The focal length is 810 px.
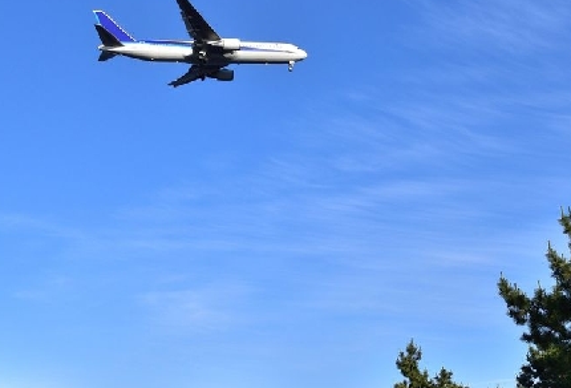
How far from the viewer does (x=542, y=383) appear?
3220 centimetres

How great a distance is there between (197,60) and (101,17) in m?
8.74

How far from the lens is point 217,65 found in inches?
1495

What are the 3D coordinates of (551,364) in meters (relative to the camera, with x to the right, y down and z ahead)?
(8.74, 5.65, 27.54)

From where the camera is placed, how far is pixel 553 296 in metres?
27.9

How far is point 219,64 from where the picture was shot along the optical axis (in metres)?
37.9

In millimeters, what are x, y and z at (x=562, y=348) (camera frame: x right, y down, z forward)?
(8821, 4978, 26787)

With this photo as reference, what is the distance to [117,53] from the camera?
4003cm

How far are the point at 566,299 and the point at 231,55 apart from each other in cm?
1855

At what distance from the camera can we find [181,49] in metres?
38.9

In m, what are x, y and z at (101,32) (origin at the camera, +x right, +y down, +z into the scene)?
(-9.09, -7.98, 39.47)

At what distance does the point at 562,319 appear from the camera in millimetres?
27565

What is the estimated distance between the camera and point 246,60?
39.9 m

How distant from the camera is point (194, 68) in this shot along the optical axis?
38.5 metres
